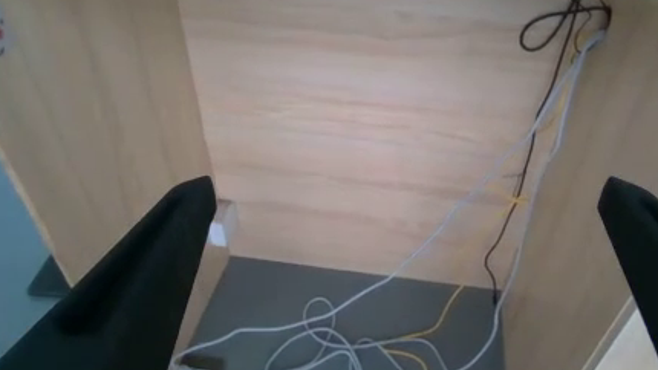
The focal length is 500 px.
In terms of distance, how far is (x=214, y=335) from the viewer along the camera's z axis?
1196 mm

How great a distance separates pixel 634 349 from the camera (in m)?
0.610

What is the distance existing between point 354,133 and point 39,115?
562 mm

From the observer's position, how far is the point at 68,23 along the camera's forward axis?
706 millimetres

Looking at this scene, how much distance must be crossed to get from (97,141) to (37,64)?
0.494 ft

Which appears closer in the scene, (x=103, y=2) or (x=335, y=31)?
(x=103, y=2)

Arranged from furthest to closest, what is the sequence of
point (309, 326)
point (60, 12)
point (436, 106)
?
point (309, 326)
point (436, 106)
point (60, 12)

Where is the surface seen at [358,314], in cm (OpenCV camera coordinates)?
(7.5, 31.6, 121.5)

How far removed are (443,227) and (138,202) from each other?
645mm

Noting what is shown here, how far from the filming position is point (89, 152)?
0.773m

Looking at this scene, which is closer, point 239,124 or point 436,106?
point 436,106

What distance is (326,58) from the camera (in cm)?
96.0

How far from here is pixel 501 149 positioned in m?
1.003

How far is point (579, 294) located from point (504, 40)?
1.470ft

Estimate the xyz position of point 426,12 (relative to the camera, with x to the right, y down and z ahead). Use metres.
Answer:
(0.169, -0.295, 0.874)

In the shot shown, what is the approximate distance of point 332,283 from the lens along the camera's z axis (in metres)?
1.280

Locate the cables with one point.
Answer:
(352, 353)

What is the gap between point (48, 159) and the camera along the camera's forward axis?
0.698m
